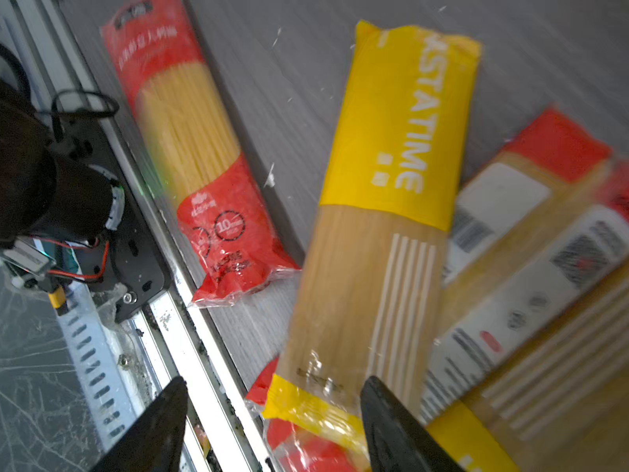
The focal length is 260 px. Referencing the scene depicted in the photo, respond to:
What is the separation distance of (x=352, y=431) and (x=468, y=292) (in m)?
0.101

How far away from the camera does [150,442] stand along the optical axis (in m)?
0.059

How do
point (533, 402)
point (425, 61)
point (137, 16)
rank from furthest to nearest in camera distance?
point (137, 16)
point (425, 61)
point (533, 402)

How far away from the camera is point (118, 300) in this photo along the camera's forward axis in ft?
0.667

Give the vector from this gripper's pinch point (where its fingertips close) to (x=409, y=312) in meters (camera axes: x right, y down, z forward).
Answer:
(0.067, -0.010, 0.065)

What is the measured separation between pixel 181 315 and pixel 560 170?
0.281 metres

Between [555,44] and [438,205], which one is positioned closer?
[438,205]

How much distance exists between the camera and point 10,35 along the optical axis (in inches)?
10.52

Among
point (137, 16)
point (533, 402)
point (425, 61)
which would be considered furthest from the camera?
point (137, 16)

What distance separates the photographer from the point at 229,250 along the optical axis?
170 mm

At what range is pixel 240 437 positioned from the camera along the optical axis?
0.644 feet

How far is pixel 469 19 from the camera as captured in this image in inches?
9.06

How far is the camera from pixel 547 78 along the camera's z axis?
8.64 inches

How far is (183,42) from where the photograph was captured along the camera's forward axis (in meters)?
0.216

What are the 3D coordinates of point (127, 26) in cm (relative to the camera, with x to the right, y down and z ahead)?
(-16.9, -17.7, 21.6)

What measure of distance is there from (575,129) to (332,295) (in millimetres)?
182

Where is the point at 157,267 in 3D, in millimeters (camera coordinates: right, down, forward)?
(-136, 25, 208)

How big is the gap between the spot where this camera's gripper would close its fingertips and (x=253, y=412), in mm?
132

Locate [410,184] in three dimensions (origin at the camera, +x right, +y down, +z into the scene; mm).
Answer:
(57, -30, 172)

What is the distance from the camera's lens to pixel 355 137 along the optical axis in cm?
19.0

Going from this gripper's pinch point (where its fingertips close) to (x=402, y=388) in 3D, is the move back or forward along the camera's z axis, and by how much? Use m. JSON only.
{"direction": "forward", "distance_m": 0.057}

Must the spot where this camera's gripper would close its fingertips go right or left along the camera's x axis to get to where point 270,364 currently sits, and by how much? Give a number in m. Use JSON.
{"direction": "left", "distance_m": 0.020}

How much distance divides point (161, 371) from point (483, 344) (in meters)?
0.232

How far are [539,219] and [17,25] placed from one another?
1.789ft

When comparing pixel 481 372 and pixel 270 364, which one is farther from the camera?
pixel 270 364

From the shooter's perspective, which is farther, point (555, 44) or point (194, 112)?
point (555, 44)

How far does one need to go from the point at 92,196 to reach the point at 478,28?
1.088ft
